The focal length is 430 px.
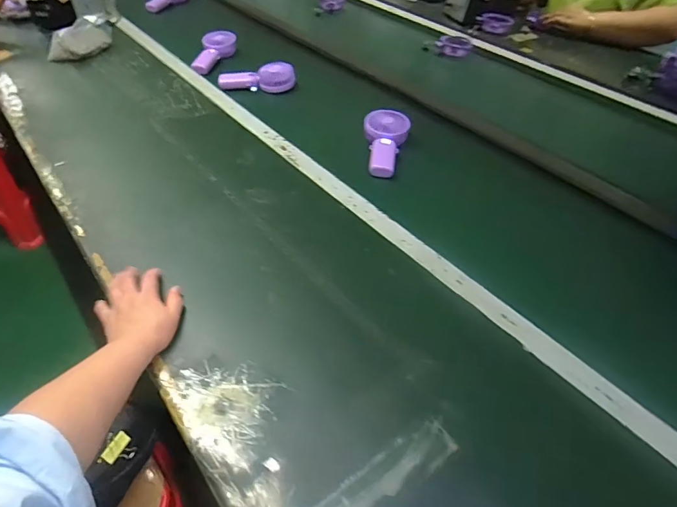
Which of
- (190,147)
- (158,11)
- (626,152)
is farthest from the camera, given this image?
(158,11)

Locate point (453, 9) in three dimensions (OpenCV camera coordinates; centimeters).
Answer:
(34.3, -74.8, 134.2)

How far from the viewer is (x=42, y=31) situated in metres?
1.137

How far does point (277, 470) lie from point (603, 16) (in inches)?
57.06

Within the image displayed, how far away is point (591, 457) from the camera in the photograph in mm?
508

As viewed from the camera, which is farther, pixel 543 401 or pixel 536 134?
pixel 536 134

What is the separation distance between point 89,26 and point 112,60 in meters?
0.107

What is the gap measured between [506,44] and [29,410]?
1.393 meters

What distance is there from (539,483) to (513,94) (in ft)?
3.200

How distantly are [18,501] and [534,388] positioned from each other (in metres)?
0.553

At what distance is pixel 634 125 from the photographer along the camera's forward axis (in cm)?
97.1

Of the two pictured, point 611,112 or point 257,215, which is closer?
point 257,215

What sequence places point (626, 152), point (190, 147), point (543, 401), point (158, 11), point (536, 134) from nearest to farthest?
point (543, 401)
point (190, 147)
point (626, 152)
point (536, 134)
point (158, 11)

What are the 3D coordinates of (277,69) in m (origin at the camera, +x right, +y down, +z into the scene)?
(-0.149, -0.440, 1.004)

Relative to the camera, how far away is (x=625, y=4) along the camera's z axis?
1.298m

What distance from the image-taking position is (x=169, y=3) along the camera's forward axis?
4.404 feet

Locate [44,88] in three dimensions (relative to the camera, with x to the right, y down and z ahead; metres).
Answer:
(-0.694, -0.390, 0.938)

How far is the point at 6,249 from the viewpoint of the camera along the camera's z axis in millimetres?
1588

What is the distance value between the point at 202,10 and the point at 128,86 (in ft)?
1.784

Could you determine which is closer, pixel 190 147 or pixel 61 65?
pixel 190 147

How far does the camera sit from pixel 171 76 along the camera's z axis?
1008mm

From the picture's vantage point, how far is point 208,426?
0.455 metres

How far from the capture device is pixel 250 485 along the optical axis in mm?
423
